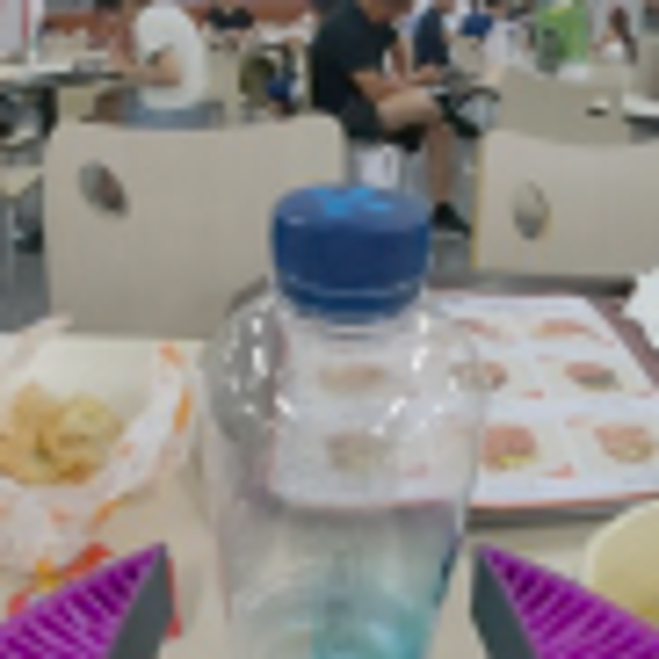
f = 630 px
From where the camera sits, does the spot at pixel [286, 452] lie nearer than the spot at pixel [575, 488]? Yes or no?
=> Yes
From the camera, how far is the spot at pixel [510, 459] (cm)?
=> 35.3 cm
Now find how far the spot at pixel [575, 488] is from the spot at pixel [148, 278]. Measure in cm.
=> 51.6 cm
In terms of depth, which comes first from the camera: the spot at pixel [264, 532] or the spot at pixel [590, 293]?
=> The spot at pixel [264, 532]
How long would a straight line from the spot at pixel [264, 532] to the spot at pixel [307, 409] be (cm)?
=> 3.0 cm
What's the distance to the spot at pixel [307, 409] from the camera position (cm)?
=> 11.8 cm
Distance of the spot at pixel [510, 459] relative to the spot at pixel [590, 293] (cm)?
=> 26.4 cm
From where this photo was taken, how far away is the spot at pixel [148, 278] (cm)?
=> 68.8 cm
